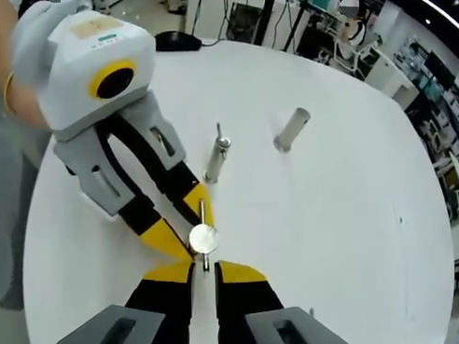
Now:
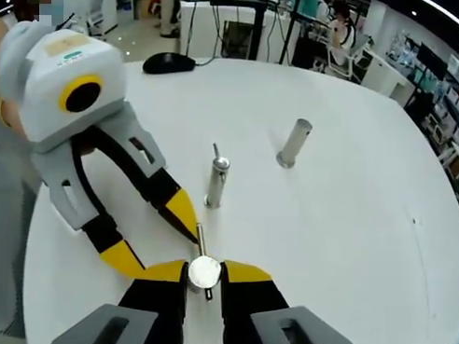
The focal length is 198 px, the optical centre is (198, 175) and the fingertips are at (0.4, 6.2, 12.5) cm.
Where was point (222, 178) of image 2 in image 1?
[223, 155]
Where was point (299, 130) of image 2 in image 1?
[297, 118]
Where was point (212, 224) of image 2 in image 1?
[210, 198]
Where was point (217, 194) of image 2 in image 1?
[216, 170]
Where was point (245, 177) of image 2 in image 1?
[244, 157]
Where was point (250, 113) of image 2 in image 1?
[252, 96]
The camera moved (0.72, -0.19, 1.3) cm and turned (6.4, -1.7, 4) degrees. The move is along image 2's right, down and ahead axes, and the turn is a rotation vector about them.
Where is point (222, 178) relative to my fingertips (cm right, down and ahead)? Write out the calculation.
Match in image 1: (223, 155)
Lens distortion: small
Corrected for the turn = (223, 155) rotated by (-6.4, 1.7, -4) degrees = (228, 175)
Shift in x = 228 - 222 = 6 px, too small to triangulate
Depth by eye: about 15.8 cm
Right of the camera = (x - centre x) * depth / focal length = (222 - 198) * 15.8 / 198 = 1.9 cm
Down from the camera = (y - centre y) * depth / focal length = (178 - 175) * 15.8 / 198 = 0.2 cm
Offset = (right, down, depth) - fingertips = (1.9, 0.2, 15.8) - (0.4, 6.2, 12.5) = (1.5, -6.0, 3.3) cm
Between the fingers? no
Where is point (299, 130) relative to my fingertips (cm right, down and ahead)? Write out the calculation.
Match in image 1: (297, 118)
Lens distortion: too large to triangulate
Depth by eye: about 19.4 cm
Right of the camera: about 11.1 cm
Down from the camera: about -4.9 cm
Offset = (right, down, depth) - fingertips = (11.1, -4.9, 19.4) - (0.4, 6.2, 12.5) = (10.7, -11.1, 6.9) cm
Between the fingers? no
